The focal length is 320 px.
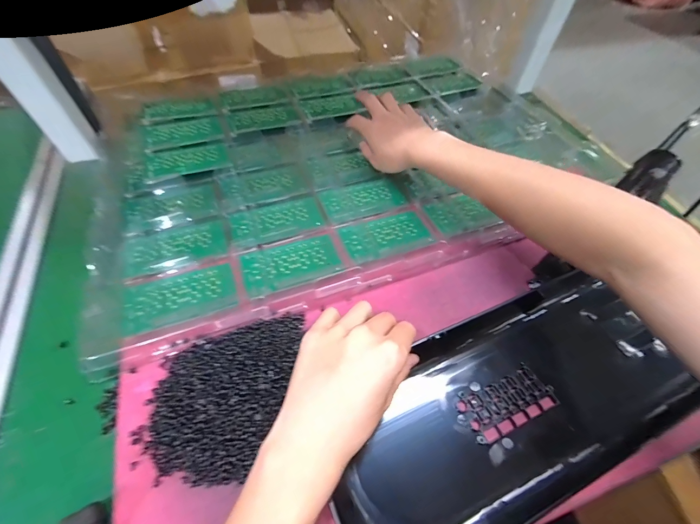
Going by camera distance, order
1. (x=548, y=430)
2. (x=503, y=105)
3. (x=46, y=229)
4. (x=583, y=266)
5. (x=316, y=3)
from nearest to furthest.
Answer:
(x=583, y=266), (x=548, y=430), (x=46, y=229), (x=503, y=105), (x=316, y=3)

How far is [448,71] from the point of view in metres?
0.612

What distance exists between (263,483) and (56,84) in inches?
20.44

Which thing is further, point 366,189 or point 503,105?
point 503,105

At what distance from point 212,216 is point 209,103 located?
236 mm

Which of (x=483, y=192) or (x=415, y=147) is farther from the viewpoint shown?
(x=415, y=147)

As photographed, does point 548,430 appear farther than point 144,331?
Yes

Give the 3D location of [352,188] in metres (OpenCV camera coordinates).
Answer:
(0.003, -0.099, 0.434)

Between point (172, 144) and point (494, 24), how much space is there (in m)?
1.100

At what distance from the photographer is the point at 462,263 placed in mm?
373

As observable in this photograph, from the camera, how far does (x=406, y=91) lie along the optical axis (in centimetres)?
56.3

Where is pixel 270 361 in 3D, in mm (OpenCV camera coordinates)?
(-71, 89, 288)

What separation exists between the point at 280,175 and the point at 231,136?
0.106 meters

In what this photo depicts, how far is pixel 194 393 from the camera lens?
27.0 cm

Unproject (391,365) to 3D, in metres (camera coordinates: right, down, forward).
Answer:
(0.028, 0.069, 0.216)

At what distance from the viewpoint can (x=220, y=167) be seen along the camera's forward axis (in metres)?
0.430

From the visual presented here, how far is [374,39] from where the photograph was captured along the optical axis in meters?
1.351

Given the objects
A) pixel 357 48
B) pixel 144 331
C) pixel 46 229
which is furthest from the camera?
pixel 357 48

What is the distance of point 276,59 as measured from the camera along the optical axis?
4.550 feet

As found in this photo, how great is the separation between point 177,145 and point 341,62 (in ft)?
4.354

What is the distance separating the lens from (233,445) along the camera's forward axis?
0.253 m

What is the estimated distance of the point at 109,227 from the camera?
1.223 feet

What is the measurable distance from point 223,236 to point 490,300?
12.24 inches
